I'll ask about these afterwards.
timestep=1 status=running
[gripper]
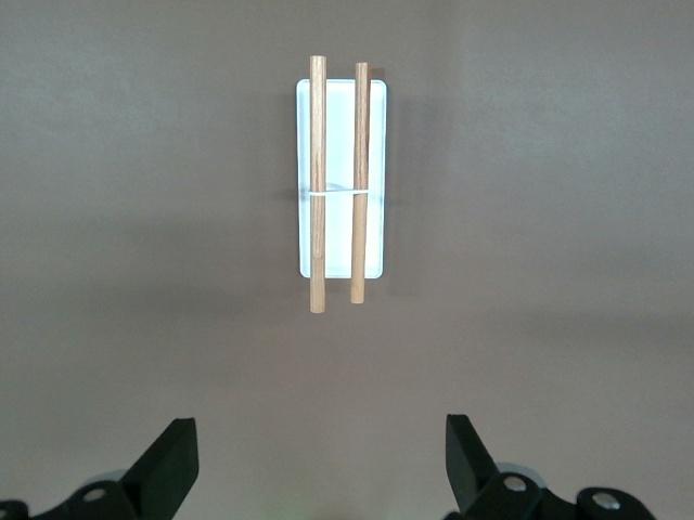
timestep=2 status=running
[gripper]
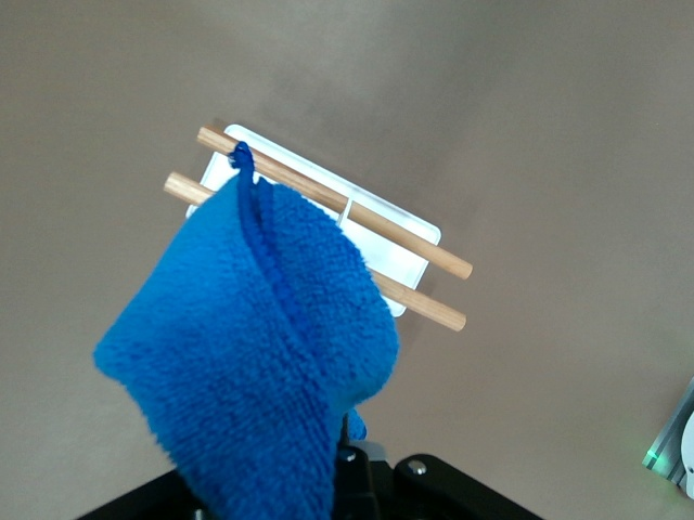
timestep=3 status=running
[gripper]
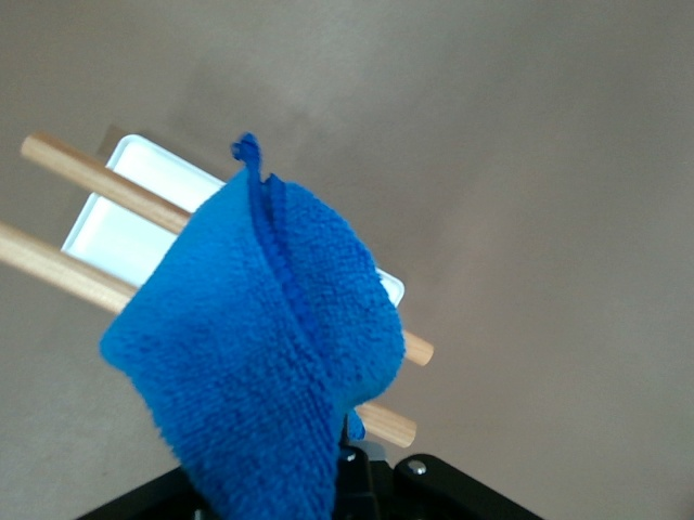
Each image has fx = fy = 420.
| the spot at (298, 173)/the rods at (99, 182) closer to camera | rods at (99, 182) |
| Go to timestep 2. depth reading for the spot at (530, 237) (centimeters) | 46.8 |
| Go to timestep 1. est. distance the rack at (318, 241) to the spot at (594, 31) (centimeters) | 40.1 |
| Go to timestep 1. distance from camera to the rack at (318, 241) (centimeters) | 41.0 |
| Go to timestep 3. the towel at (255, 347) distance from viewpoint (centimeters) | 9.8 |
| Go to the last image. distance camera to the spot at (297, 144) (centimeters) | 32.3 |
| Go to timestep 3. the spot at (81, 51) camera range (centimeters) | 29.1 |
